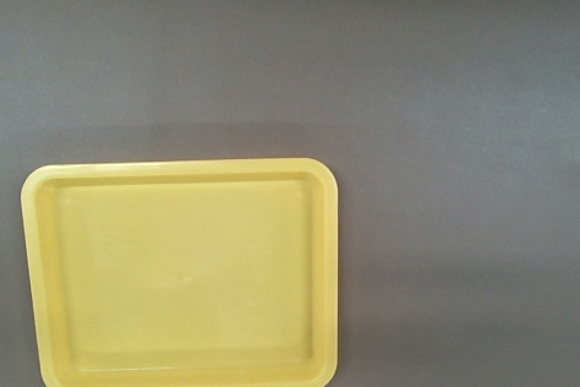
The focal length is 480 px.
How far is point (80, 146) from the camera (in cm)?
51.3
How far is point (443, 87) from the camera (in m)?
0.514
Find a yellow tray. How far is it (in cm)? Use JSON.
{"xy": [187, 278], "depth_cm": 54.2}
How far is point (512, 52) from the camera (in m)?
0.509
